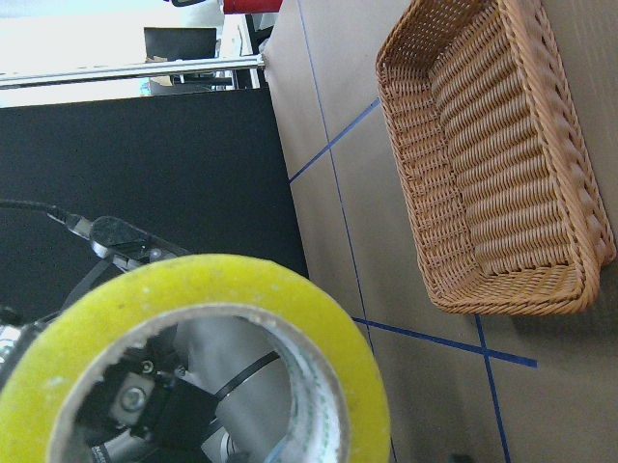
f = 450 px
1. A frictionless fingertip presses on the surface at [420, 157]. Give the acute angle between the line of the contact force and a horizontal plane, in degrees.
25 degrees
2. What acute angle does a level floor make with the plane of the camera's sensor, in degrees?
74 degrees
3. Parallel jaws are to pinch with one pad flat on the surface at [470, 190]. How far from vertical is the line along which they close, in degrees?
2 degrees
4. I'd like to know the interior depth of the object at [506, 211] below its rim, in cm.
5.7 centimeters
